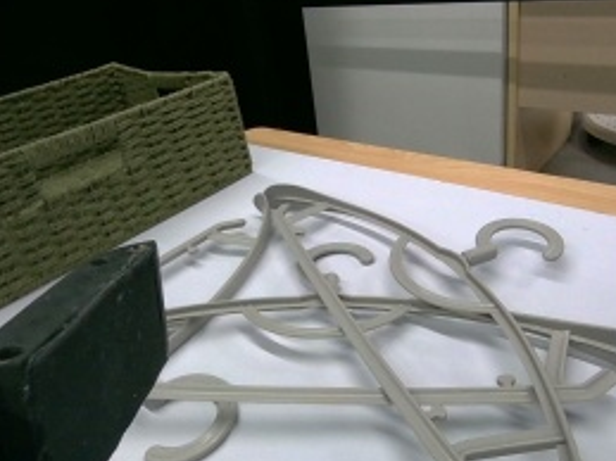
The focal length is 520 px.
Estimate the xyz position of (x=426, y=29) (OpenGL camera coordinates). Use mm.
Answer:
(360, 605, -1529)

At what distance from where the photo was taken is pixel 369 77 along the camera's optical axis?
173.5 centimetres

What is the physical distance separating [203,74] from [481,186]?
33.6 centimetres

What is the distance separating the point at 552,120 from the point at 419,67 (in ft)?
1.803

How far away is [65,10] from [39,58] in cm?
12.1

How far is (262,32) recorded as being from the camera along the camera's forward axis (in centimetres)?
155.0

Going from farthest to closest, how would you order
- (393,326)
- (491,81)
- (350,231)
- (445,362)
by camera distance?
1. (491,81)
2. (350,231)
3. (393,326)
4. (445,362)

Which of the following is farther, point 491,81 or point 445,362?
point 491,81

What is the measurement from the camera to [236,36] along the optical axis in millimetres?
1532

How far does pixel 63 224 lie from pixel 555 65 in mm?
1345

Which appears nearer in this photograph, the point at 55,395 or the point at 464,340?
the point at 55,395

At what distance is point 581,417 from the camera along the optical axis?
263 millimetres

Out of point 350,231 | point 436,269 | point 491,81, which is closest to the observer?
point 436,269

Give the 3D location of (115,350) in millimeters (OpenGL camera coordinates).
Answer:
(-29, -18, -80)

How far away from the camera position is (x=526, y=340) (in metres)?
0.296

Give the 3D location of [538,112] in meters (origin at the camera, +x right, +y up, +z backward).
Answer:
(0.758, 0.386, -1.638)

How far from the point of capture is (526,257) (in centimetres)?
39.0

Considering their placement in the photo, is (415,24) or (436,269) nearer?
(436,269)

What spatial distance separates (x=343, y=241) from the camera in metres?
0.460

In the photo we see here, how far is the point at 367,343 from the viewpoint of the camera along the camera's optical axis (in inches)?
12.66

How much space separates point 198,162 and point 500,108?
1.190 m

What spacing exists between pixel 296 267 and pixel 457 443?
21.5cm

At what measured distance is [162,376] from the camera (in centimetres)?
35.2
